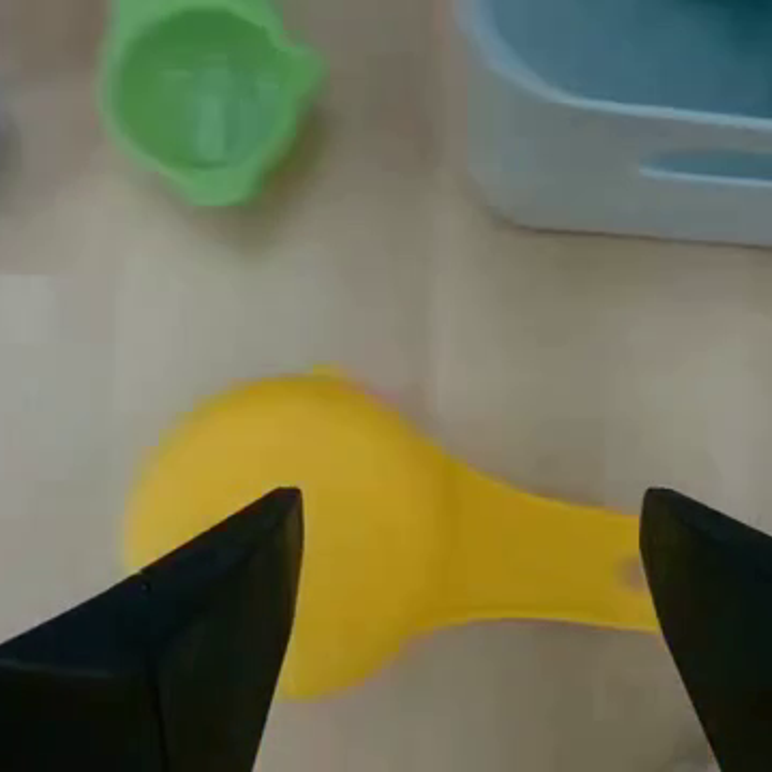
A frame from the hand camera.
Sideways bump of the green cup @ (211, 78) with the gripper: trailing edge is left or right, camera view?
right
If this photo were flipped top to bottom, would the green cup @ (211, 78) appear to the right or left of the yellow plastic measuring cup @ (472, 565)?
left
